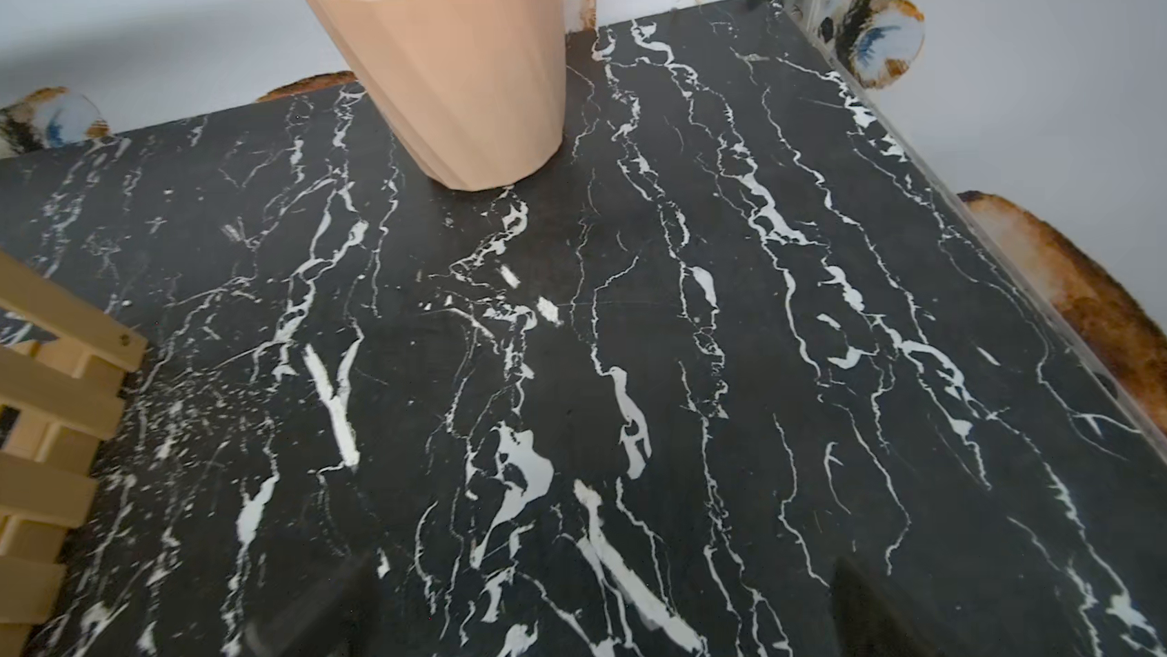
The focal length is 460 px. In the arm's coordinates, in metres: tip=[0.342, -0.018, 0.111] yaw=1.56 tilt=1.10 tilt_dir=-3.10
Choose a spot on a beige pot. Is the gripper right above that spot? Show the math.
Beige pot: at (454, 50)
Where the gripper would land: (638, 622)
Offset right in the picture ~ -0.076 m
Offset up in the picture ~ 0.212 m
Picture right, in the arm's axes = (cos(yaw), sin(yaw)) = (cos(1.56), sin(1.56)) = (0.011, 1.000)
Picture up, in the arm's axes = (-sin(yaw), cos(yaw)) = (-1.000, 0.011)
Move = offset right * picture right + offset up * picture up = -0.076 * (0.011, 1.000) + 0.212 * (-1.000, 0.011) = (-0.213, -0.074) m
Target = tip + move = (0.342, -0.018) + (-0.213, -0.074) = (0.129, -0.092) m
Length of the move = sqrt((-0.213)**2 + (-0.074)**2) = 0.225 m
Lined up (within 0.02 m)? 0.225 >= 0.02, so no
